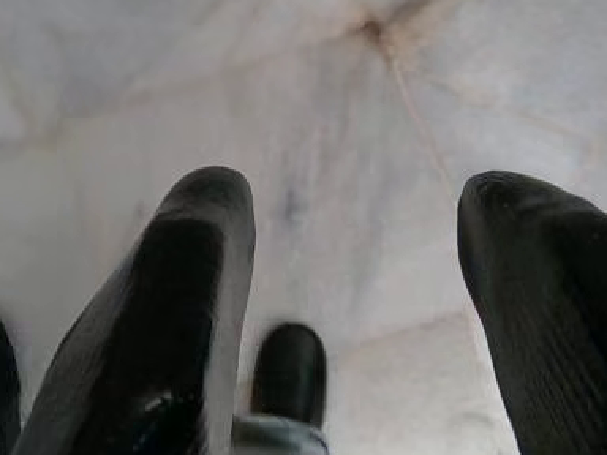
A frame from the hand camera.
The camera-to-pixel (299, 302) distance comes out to 66 centimeters.
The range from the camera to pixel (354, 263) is 66 centimeters.
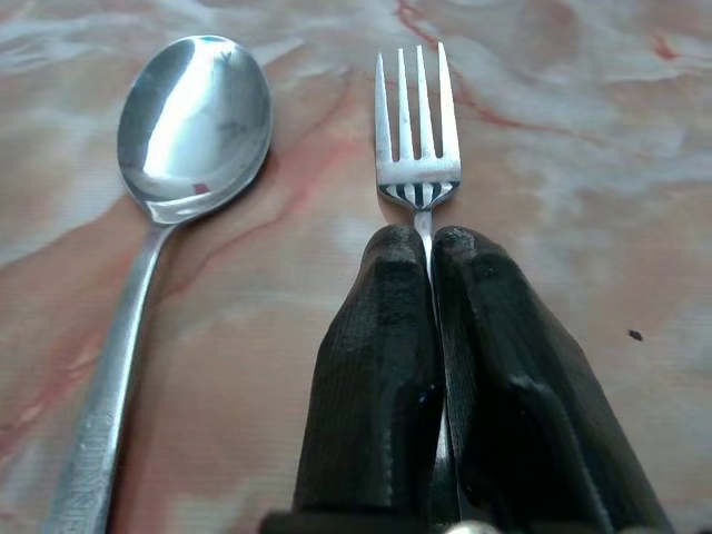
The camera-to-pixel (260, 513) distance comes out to 8 centimeters.
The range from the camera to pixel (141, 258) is 11 centimeters.
